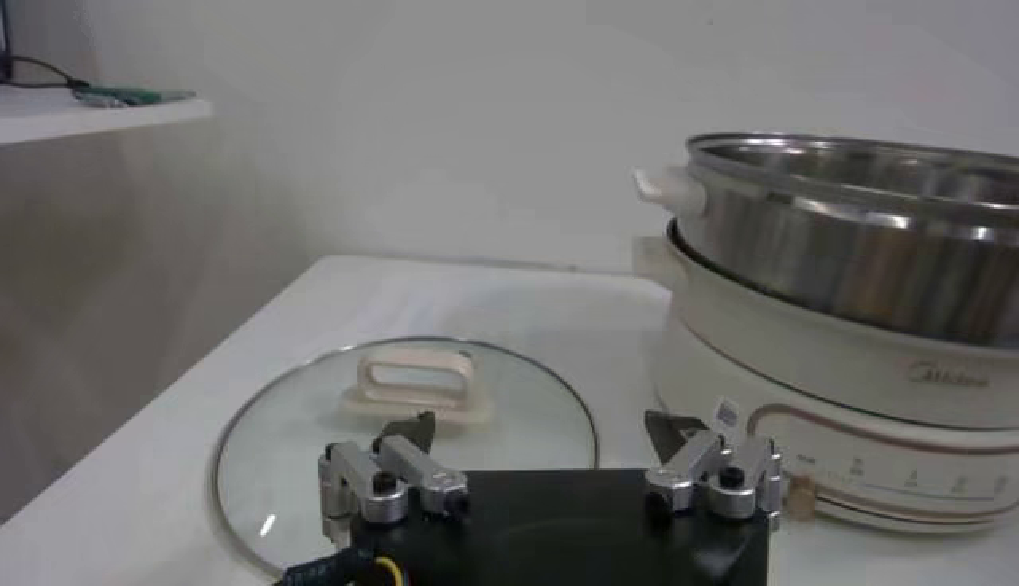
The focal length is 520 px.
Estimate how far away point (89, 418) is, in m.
0.929
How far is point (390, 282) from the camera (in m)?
0.680
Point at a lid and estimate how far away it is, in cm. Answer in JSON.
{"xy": [515, 424], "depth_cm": 42.7}
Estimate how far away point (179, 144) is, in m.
0.721
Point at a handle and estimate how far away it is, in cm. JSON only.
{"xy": [671, 190], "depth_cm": 36.8}
